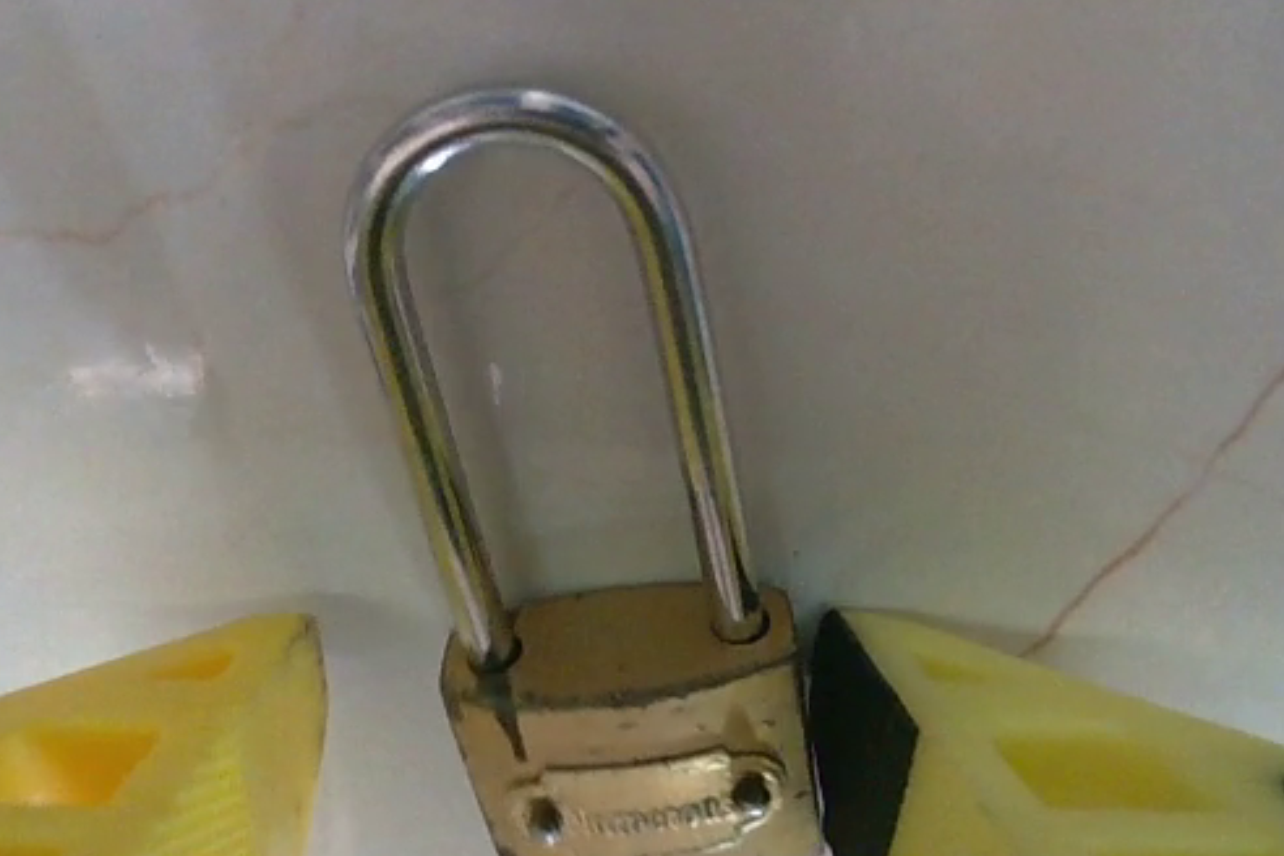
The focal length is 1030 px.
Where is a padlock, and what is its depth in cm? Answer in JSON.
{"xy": [625, 718], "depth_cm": 8.4}
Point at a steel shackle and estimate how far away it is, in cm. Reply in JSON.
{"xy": [507, 116], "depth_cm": 7.1}
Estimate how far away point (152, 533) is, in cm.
9.3
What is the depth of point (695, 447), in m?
0.080
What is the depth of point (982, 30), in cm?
6.7
